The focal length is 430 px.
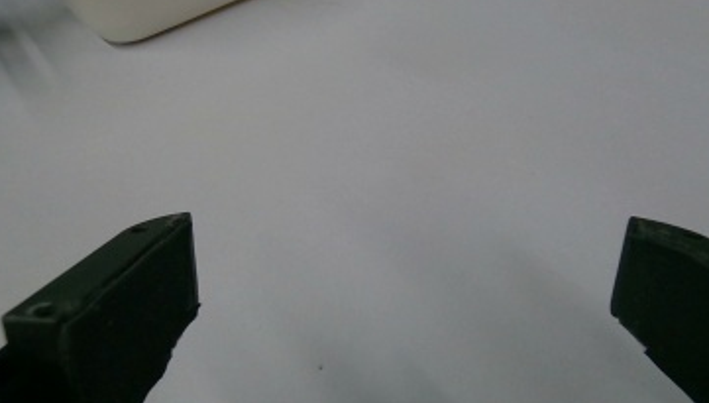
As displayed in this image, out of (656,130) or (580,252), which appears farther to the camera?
(656,130)

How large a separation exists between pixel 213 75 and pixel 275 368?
8.90 inches

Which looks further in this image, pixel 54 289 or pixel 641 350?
pixel 641 350

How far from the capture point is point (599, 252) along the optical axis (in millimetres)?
171

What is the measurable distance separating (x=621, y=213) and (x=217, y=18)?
13.68 inches

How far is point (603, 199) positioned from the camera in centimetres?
18.9

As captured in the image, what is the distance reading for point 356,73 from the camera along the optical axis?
286 mm

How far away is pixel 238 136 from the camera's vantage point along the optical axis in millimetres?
255

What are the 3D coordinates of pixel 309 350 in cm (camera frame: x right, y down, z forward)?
(-1.7, 5.6, 16.1)

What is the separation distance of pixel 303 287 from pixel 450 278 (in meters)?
0.061

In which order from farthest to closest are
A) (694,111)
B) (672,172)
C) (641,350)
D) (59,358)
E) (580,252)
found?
(694,111) > (672,172) > (580,252) > (641,350) > (59,358)

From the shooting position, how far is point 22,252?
215 millimetres

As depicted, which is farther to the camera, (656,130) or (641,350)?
(656,130)

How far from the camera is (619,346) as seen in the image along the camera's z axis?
0.146m

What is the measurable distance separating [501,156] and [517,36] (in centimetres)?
12.8

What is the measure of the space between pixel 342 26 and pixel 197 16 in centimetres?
13.8

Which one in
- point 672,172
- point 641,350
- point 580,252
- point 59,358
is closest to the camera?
point 59,358

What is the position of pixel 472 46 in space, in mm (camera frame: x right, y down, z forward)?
(82, -108, 293)

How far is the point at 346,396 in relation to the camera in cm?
14.8

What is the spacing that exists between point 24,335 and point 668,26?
0.364 m

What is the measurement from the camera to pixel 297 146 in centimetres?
24.2

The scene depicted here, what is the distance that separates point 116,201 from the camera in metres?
0.231

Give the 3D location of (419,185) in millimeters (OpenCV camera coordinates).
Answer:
(32, -8, 210)
